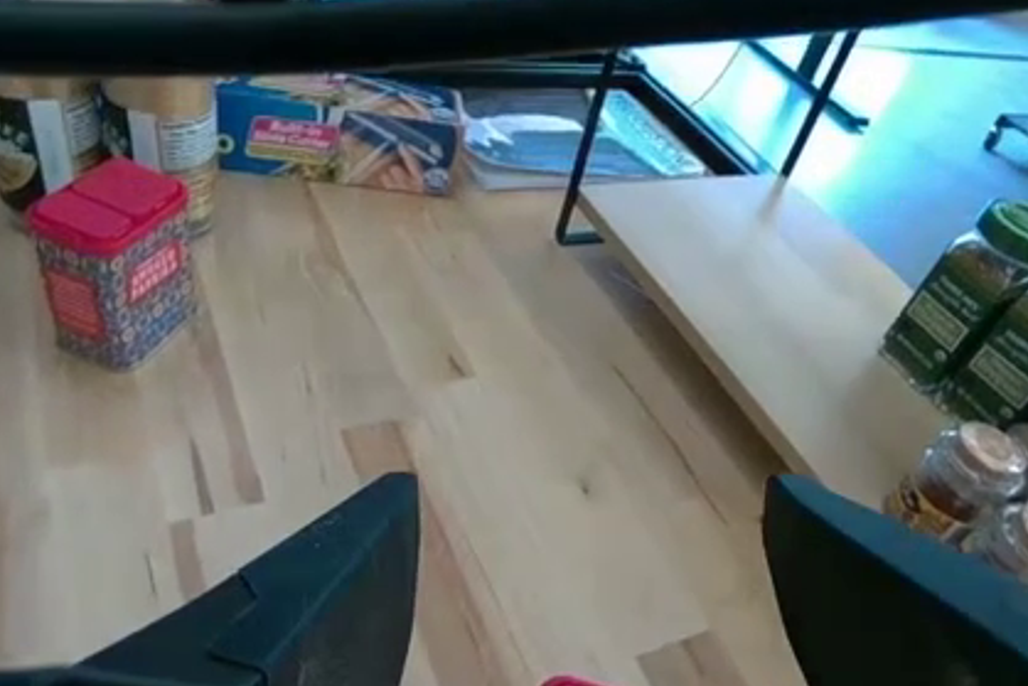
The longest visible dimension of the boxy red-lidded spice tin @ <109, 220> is four inches.
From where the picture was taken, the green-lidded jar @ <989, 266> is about seventeen inches away.
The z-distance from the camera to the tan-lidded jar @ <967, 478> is fourteen inches.
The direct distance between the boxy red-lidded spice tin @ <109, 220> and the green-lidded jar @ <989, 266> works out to seventeen inches.
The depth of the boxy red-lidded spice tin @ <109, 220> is fourteen inches.
